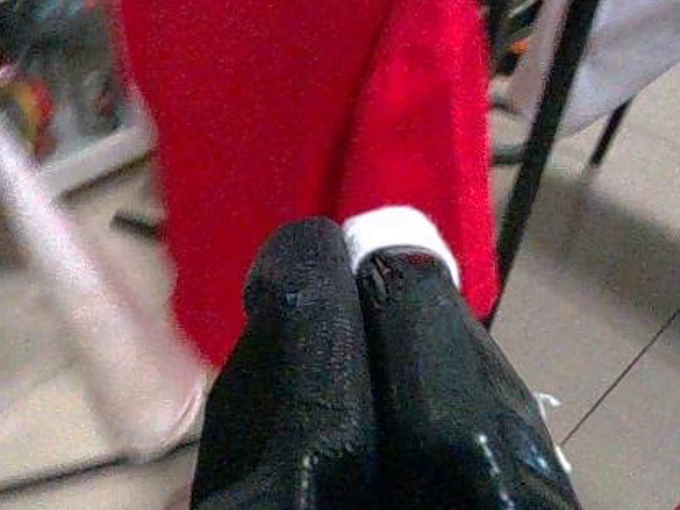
Which is farther from the spot the photo was taken from, pixel (x=415, y=299) or pixel (x=54, y=384)?
(A) pixel (x=415, y=299)
(B) pixel (x=54, y=384)
B
Pixel (x=374, y=307) or pixel (x=107, y=491), which one's closer?
(A) pixel (x=374, y=307)
(B) pixel (x=107, y=491)
A
At what distance from the camera does pixel (x=72, y=471) appear?
(A) 83.9 cm
(B) 26.0 cm
(C) 150.6 cm
(D) 46.7 cm
A
Give me the depth of pixel (x=289, y=243).
(A) 8.3 cm
(B) 15.7 cm
A
What's the length of the vector from pixel (x=54, y=384) to pixel (x=462, y=315)?
(A) 207.6 cm
(B) 95.0 cm
(C) 43.5 cm
B
Estimate the distance between the camera and pixel (x=462, y=315).
(A) 3.4 cm
(B) 7.4 cm
(C) 15.7 cm
B
